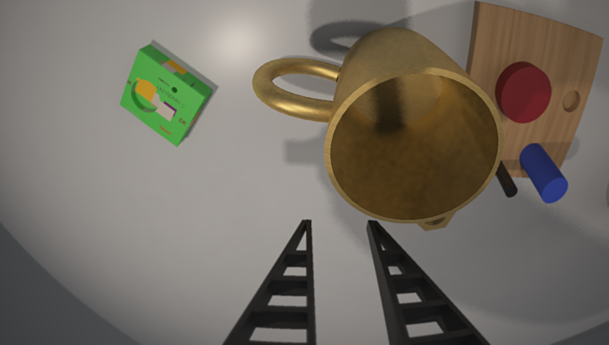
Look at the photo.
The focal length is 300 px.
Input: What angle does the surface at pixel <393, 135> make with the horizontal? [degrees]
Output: 88°
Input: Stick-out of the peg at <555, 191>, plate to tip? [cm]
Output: 4.4 cm
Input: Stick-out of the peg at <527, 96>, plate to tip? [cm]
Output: 1.2 cm
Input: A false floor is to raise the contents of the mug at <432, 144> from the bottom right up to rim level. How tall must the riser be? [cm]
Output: 9.1 cm
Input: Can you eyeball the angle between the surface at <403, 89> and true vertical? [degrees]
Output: 90°
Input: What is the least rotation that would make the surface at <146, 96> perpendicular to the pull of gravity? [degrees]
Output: 0°
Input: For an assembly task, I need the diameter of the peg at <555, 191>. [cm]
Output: 2.3 cm
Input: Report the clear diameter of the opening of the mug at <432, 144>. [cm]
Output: 7.1 cm
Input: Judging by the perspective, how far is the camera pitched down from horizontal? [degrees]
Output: 51°
